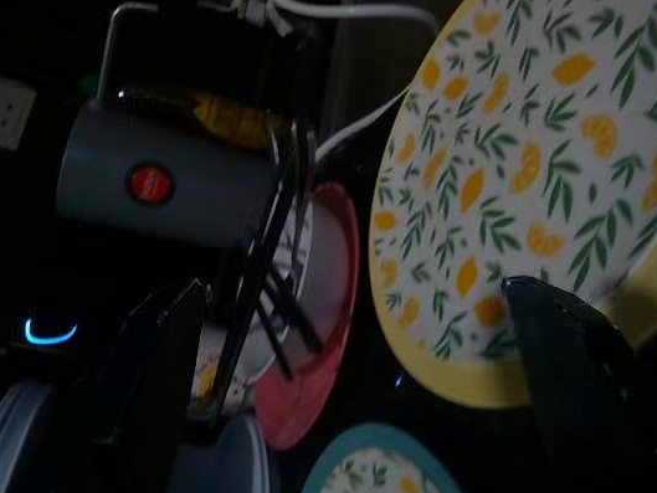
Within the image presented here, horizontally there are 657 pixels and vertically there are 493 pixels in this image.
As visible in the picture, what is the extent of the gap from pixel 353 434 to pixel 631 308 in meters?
0.189

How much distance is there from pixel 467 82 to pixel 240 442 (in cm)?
37.7

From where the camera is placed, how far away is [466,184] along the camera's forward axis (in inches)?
9.88

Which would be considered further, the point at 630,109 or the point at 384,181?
the point at 384,181

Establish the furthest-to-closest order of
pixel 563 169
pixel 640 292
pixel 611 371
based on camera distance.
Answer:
pixel 563 169, pixel 640 292, pixel 611 371

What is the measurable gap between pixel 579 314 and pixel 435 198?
7.57 inches

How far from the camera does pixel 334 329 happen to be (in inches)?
14.19

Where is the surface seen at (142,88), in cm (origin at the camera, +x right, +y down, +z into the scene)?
(-20.9, -17.8, 55.7)

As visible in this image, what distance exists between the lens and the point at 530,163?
0.693ft

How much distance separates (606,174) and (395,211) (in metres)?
0.142

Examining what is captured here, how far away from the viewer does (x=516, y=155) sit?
0.222 m

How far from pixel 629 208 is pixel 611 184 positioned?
0.043 ft

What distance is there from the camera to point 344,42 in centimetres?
67.8

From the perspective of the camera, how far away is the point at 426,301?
0.251 metres

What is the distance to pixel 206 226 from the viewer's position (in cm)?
52.5

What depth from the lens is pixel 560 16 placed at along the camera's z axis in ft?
0.689

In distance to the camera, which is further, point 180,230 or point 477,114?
point 180,230

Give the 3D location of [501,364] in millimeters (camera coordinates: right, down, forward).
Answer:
(64, 44, 191)

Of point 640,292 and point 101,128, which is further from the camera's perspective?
point 101,128

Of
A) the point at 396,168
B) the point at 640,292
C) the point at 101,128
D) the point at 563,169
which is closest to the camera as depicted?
the point at 640,292

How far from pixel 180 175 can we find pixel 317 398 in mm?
269

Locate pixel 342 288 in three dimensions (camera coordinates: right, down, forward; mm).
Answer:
(10, 30, 366)

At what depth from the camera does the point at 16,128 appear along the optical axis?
648mm
